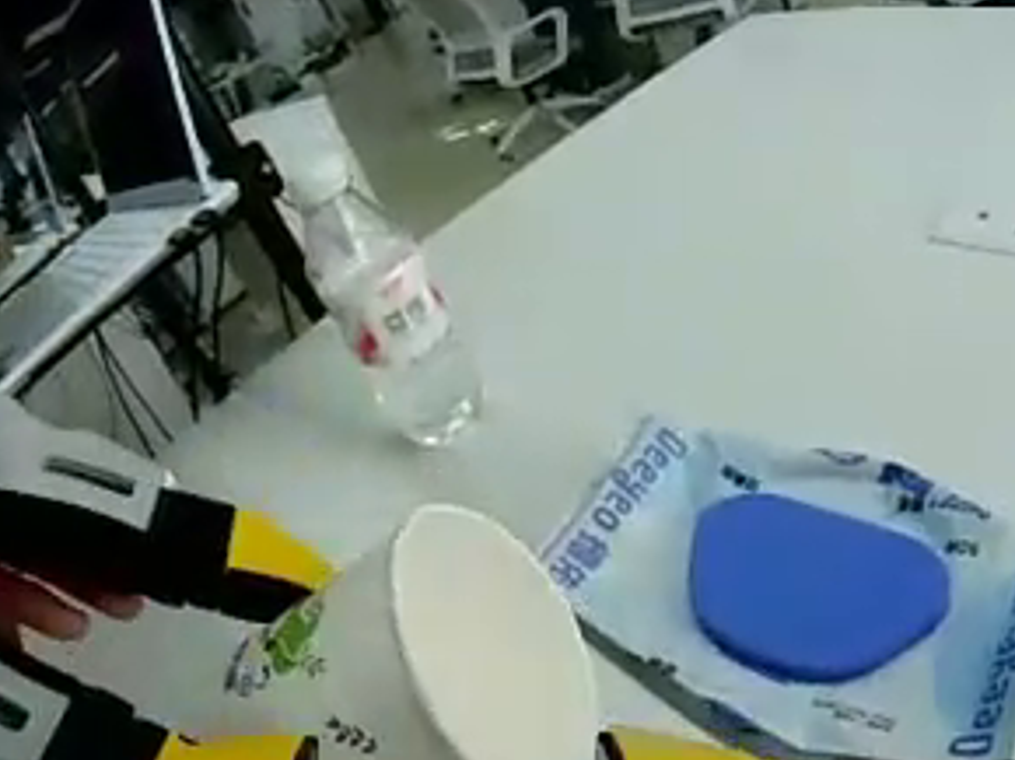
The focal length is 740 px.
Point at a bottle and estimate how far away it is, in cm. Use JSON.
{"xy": [369, 267], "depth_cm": 36.5}
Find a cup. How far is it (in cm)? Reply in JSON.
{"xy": [439, 681], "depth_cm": 13.2}
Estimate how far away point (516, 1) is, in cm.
302.4
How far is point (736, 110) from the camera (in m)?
0.65
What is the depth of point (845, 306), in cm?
36.6
